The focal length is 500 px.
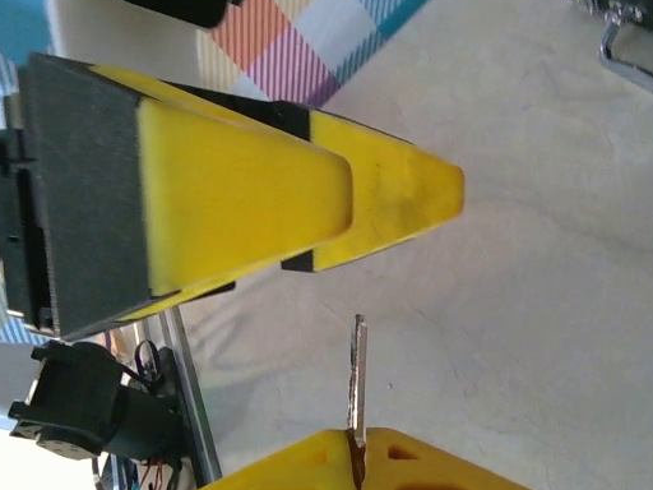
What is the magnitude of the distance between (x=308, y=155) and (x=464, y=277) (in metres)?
0.32

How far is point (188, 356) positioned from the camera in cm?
56.1

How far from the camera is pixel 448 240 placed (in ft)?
1.37

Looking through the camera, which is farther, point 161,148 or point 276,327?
point 276,327

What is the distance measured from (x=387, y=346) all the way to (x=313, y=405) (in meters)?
0.08

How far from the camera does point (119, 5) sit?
0.16 m

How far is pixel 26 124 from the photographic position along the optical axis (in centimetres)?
11.6

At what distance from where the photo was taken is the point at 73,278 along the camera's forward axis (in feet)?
0.33

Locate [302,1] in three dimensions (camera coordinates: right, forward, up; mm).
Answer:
(-29, 651, 308)

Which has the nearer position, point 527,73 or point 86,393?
point 86,393

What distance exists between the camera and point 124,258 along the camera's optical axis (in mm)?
93

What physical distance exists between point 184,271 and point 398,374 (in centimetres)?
31.8

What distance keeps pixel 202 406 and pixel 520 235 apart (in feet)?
1.14

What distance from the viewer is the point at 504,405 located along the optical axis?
0.32 meters

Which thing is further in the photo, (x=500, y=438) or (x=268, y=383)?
(x=268, y=383)

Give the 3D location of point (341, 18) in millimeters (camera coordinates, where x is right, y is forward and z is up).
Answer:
(20, 680, 301)

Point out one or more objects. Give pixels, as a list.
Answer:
- key [356, 371]

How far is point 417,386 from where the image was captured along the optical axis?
1.201 ft
